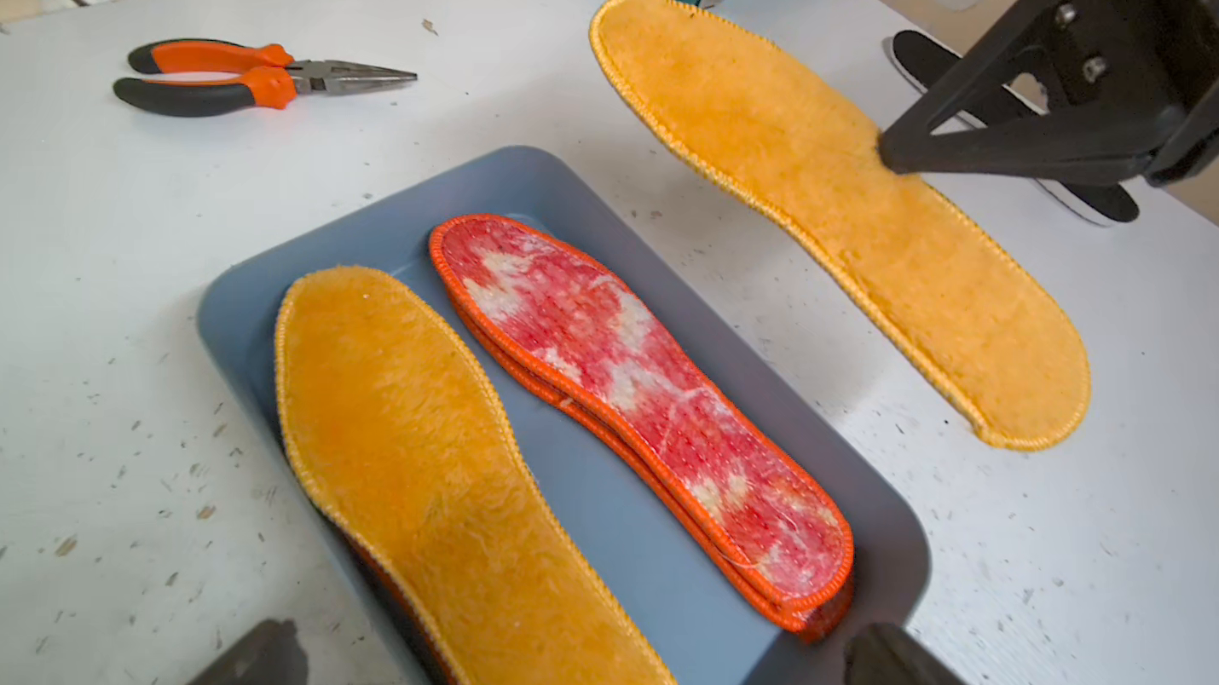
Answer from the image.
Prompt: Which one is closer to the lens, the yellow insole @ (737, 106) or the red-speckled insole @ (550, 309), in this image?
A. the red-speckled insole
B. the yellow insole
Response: B

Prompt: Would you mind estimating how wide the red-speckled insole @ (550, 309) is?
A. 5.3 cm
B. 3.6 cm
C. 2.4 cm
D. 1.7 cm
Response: A

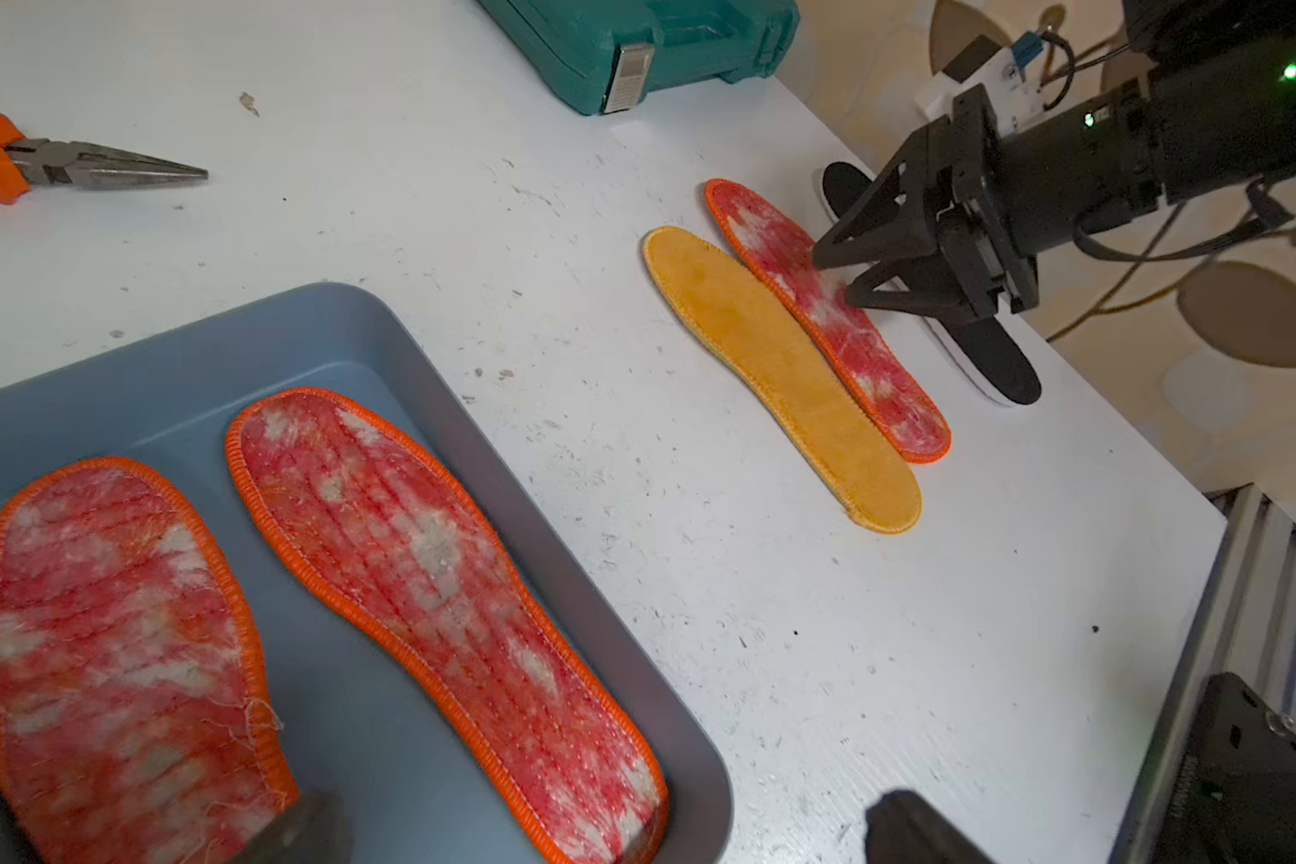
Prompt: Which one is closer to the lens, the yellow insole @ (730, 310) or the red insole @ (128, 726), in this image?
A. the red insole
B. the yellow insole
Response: A

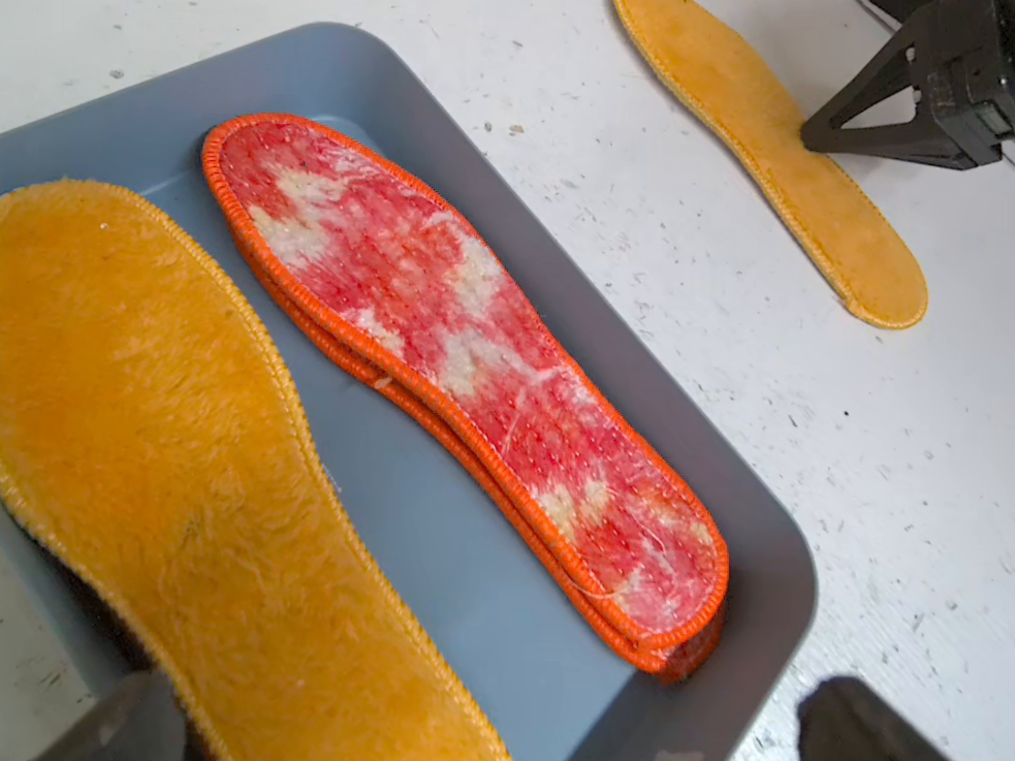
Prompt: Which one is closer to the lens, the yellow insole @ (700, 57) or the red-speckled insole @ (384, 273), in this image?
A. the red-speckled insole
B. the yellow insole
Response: A

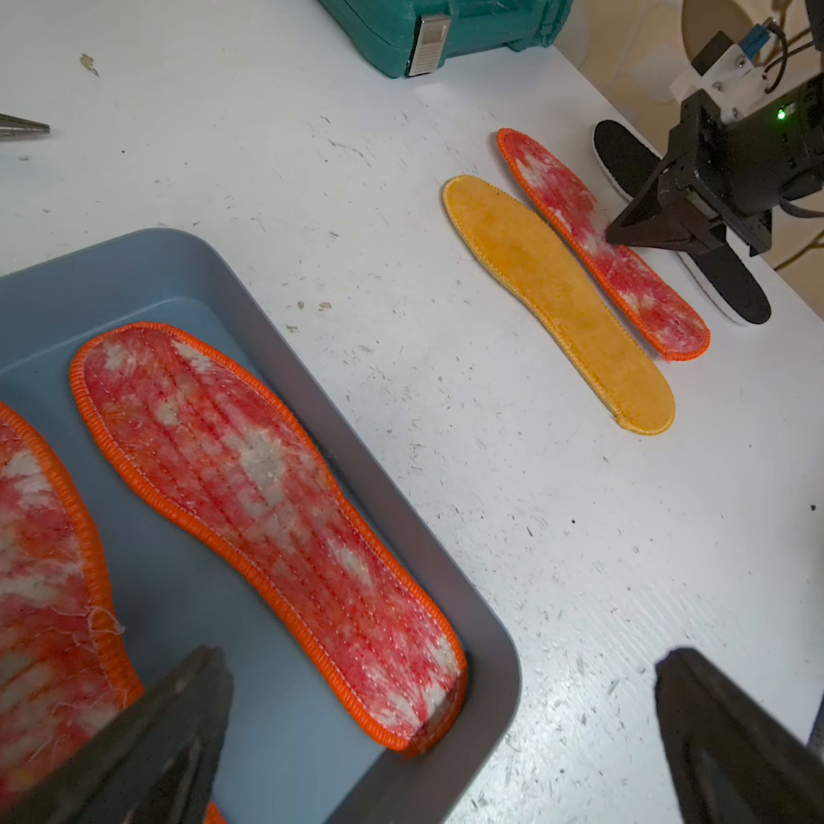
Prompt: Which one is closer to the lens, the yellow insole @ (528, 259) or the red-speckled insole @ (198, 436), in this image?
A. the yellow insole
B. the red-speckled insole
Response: B

